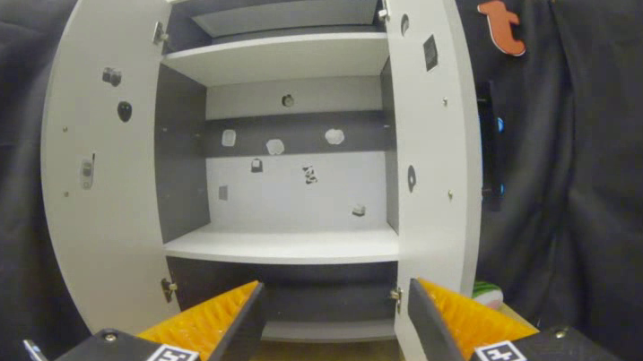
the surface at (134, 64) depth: 38.4 centimeters
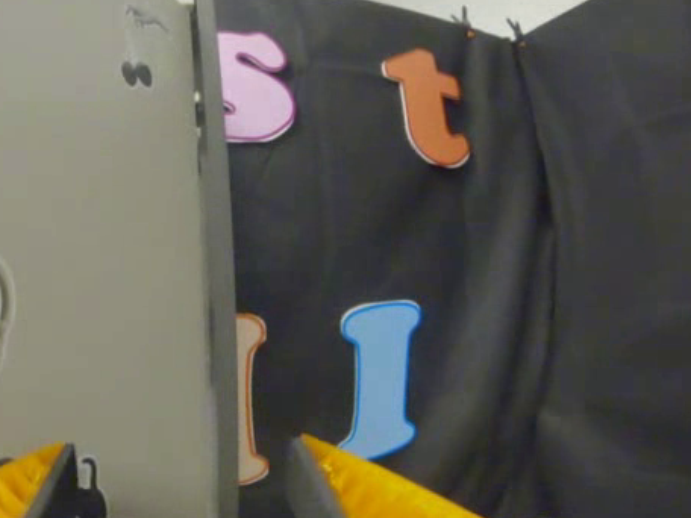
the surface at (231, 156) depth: 71.4 centimeters
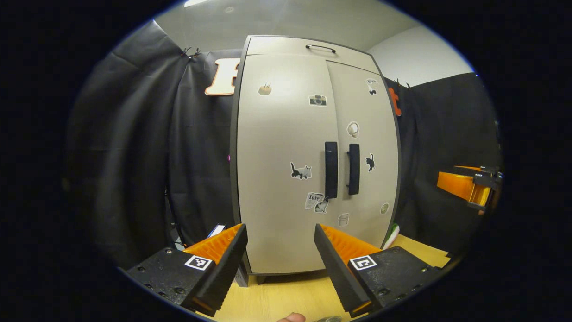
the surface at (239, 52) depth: 67.3 centimeters
